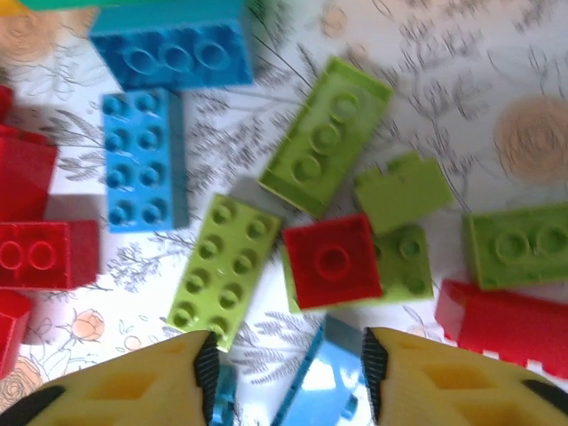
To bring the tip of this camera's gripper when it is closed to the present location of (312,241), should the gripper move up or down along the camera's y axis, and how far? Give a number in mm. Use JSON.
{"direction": "up", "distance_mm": 24}

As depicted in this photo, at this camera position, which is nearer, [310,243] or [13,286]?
[310,243]

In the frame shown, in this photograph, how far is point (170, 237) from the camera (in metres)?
0.17

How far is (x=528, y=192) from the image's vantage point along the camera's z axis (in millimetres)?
152

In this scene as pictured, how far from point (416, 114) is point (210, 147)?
98mm

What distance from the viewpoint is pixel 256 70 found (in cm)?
16.4

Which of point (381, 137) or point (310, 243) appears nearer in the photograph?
point (310, 243)

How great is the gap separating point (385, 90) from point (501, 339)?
10.7cm

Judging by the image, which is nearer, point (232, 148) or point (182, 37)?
point (182, 37)

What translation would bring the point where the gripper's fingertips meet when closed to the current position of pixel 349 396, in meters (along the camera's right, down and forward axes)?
(0.023, 0.036, 0.042)

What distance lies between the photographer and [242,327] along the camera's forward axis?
16.9cm

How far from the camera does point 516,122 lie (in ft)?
0.50

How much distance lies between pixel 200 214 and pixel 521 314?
0.461 ft

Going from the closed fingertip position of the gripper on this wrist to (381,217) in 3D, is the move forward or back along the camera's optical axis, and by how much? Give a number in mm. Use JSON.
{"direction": "forward", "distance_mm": 37}

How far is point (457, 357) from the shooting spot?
0.235ft

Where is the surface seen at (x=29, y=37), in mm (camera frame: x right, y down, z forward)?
(-135, -92, 180)

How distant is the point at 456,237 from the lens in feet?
0.51

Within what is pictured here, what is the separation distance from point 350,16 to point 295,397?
0.551 feet

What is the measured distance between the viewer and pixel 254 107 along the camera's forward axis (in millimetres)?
166

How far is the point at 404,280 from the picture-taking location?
14.8 centimetres

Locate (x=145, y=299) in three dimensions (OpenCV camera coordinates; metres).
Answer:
(-0.072, 0.044, 0.175)

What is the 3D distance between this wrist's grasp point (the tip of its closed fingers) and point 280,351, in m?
0.08

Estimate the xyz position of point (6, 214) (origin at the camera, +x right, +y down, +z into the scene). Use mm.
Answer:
(-131, 1, 160)

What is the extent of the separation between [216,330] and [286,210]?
6.2 centimetres

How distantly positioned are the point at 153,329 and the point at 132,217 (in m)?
0.06
